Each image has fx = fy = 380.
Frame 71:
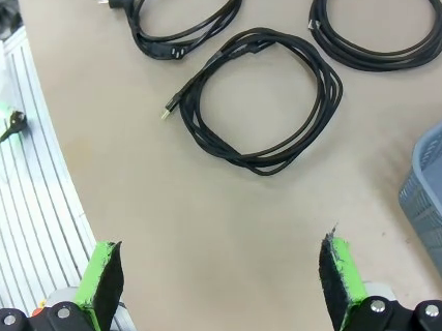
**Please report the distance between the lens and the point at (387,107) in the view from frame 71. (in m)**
0.369

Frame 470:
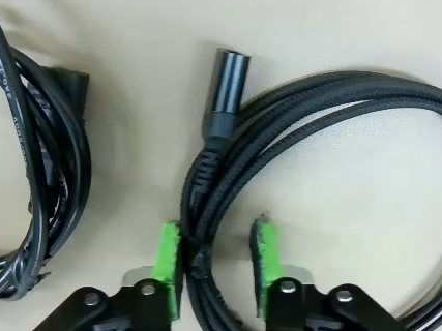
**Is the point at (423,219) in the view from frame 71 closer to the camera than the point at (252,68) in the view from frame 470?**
No

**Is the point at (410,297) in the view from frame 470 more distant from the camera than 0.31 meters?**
No

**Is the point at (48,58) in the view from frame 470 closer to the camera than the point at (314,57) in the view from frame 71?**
Yes

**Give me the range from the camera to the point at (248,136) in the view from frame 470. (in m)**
0.141

